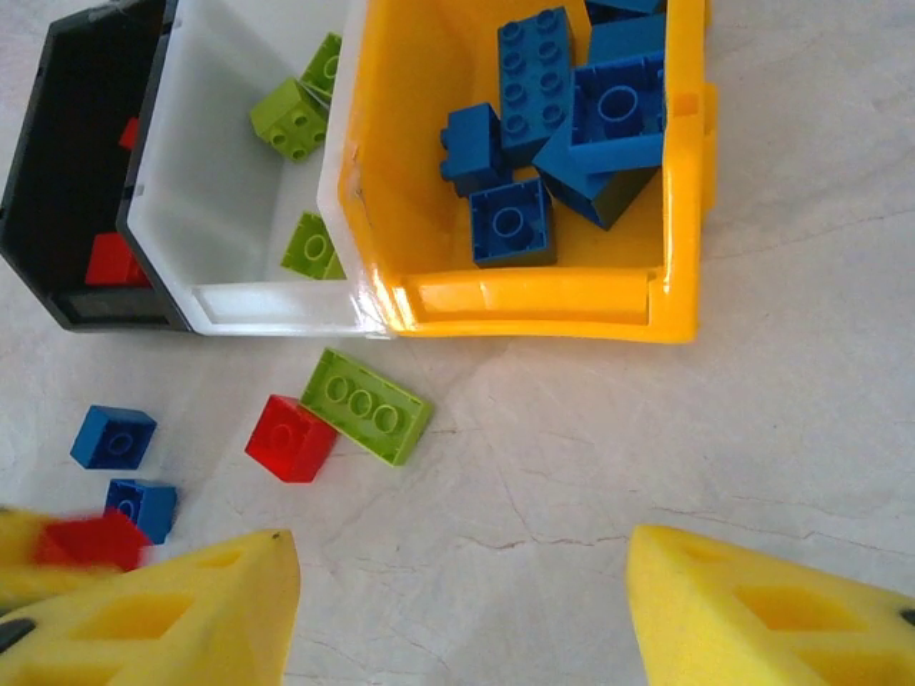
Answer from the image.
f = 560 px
* **planar gripper move to the black bin at (57, 200):** 24 cm to the left / 0 cm up
* **shift to point the gripper at the white bin at (215, 172):** 12 cm to the left / 3 cm up
* **lateral gap from the gripper to the orange-yellow bin at (543, 300):** 3 cm to the right
* **the orange-yellow bin at (543, 300) offset from the jaw tips along pointing direction:** 12 cm
